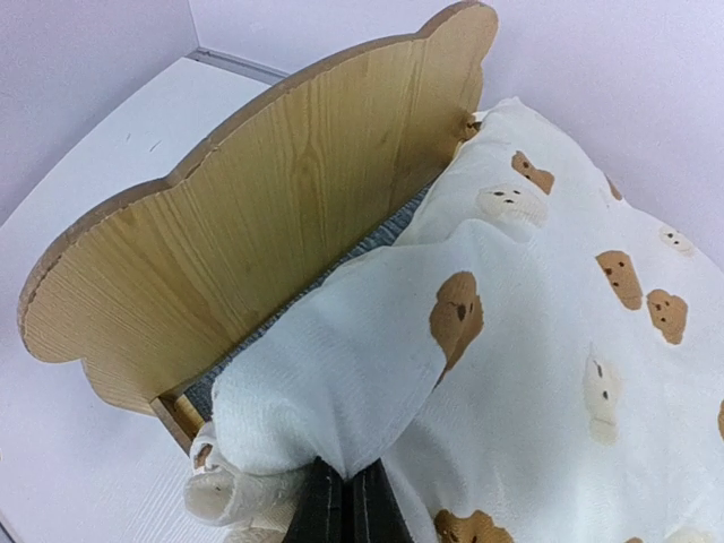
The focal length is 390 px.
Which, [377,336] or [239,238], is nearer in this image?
[377,336]

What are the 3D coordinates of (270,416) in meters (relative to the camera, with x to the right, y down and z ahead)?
(-0.018, 0.031, 0.078)

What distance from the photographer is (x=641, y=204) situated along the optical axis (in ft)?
1.310

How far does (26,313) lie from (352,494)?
13.8cm

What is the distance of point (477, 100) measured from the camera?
1.078 ft

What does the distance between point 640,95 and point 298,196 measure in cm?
37.1

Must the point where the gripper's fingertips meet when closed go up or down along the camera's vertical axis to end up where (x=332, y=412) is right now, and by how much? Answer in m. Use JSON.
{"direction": "up", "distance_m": 0.021}

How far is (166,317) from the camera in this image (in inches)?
7.84

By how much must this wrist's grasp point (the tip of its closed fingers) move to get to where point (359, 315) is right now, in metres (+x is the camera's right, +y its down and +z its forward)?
(0.002, -0.041, 0.009)

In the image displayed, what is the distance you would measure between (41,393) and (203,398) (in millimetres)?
248

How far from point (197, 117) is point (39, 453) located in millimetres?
494

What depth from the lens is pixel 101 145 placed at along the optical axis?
1.610 ft

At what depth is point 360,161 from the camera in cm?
25.3

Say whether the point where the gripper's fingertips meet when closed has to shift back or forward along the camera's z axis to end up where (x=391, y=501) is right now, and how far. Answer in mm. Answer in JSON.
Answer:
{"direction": "back", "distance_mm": 24}

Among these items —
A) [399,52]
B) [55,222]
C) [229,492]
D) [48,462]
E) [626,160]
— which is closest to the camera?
[229,492]

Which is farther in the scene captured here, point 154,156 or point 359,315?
point 154,156

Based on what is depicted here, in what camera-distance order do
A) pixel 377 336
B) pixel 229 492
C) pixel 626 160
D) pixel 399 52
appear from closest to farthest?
pixel 229 492 < pixel 377 336 < pixel 399 52 < pixel 626 160

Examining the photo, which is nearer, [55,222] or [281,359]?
[281,359]

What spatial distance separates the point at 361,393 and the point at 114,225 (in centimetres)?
11.3

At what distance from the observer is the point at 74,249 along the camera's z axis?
11.9 cm

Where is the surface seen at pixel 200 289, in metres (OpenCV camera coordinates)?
(-0.087, 0.010, 0.210)

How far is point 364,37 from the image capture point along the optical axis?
452mm

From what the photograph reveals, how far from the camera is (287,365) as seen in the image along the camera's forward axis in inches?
3.40

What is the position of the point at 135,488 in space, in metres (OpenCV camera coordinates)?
(-0.212, 0.209, 0.296)

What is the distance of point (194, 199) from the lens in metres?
0.159

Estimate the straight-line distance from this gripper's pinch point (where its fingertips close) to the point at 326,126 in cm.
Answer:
16.8

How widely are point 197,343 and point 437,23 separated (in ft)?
0.851
